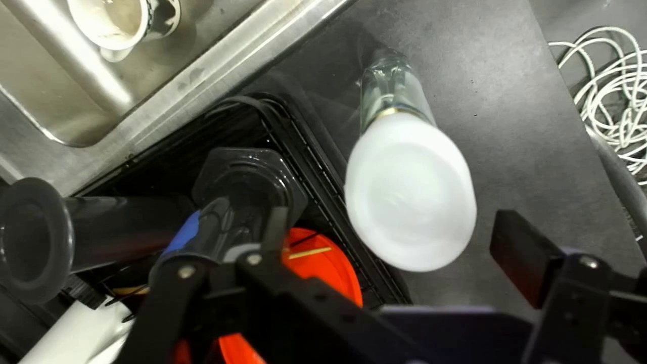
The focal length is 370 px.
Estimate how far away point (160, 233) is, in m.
0.317
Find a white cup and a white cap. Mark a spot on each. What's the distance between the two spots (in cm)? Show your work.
White cup: pixel (120, 23), depth ≈ 42.4 cm
White cap: pixel (410, 188), depth ≈ 14.2 cm
Gap in the image plane ≈ 32.3 cm
Depth gap = 42.4 − 14.2 = 28.2 cm
Total distance = √(gap in the image plane² + depth gap²) = √(32.3² + 28.2²) = 42.9 cm
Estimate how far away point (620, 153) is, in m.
1.150
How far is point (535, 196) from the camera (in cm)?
36.1
